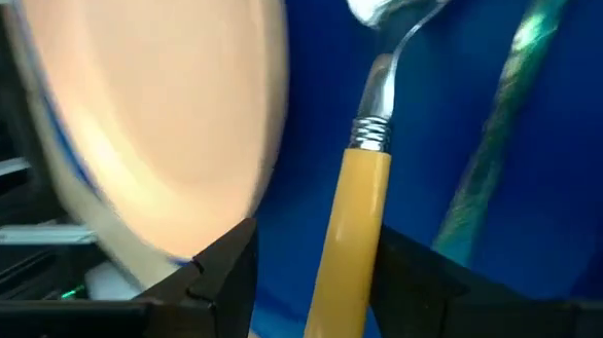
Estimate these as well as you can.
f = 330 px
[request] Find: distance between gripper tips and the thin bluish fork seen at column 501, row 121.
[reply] 2.6 in.
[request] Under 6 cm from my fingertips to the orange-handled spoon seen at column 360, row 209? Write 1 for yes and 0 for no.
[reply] 1
